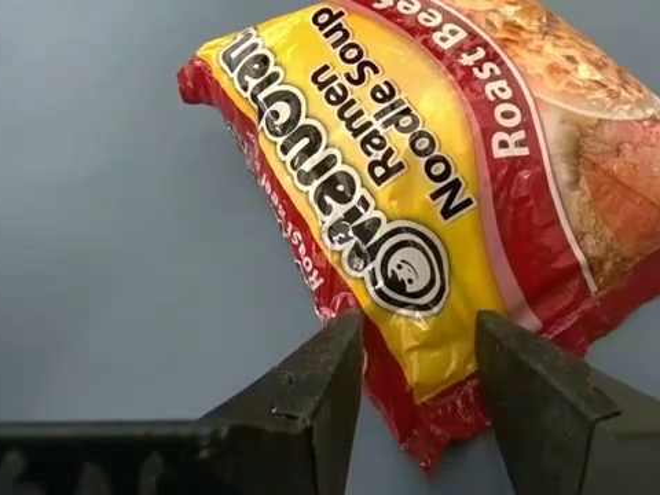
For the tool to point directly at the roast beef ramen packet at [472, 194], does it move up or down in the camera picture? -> up
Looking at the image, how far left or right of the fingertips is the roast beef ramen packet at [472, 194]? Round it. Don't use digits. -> right one centimetre
